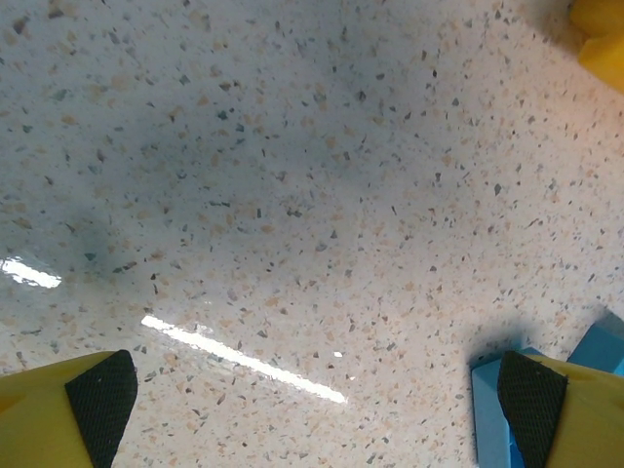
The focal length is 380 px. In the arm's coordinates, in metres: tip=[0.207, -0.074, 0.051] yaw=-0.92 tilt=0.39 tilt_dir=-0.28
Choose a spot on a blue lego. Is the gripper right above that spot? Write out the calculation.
Blue lego: pixel (487, 409)
Going straight down, the gripper lands at: (279, 303)
Offset right in the image ≈ 0.087 m
Offset up in the image ≈ -0.057 m
Image right, in the arm's axes = (cos(yaw), sin(yaw)) = (cos(-0.92), sin(-0.92)) = (0.606, -0.796)
Image up, in the arm's axes = (-sin(yaw), cos(yaw)) = (0.796, 0.606)
Move = offset right × image right + offset up × image up = 0.087 × (0.606, -0.796) + (-0.057) × (0.796, 0.606) = (0.007, -0.104) m
Target = tip + move = (0.207, -0.074) + (0.007, -0.104) = (0.214, -0.178) m
Length of the move = √(0.007² + (-0.104)²) = 0.104 m
Lined up (within 0.02 m)? 0.104 ≥ 0.02, so no
